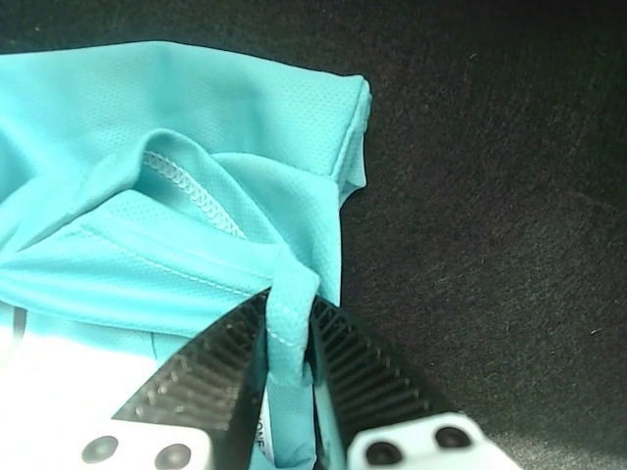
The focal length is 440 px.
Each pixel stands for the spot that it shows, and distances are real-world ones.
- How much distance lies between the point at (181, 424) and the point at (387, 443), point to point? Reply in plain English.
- 37 mm or so.
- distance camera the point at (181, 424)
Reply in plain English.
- Looks like 81 mm.
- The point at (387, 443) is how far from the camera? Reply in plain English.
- Its depth is about 76 mm.
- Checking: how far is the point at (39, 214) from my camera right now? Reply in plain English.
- Its depth is about 143 mm.
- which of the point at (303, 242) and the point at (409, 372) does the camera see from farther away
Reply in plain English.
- The point at (303, 242).
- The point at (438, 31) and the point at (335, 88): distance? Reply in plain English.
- The distance is about 50 mm.
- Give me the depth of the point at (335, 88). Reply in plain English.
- Estimated at 143 mm.
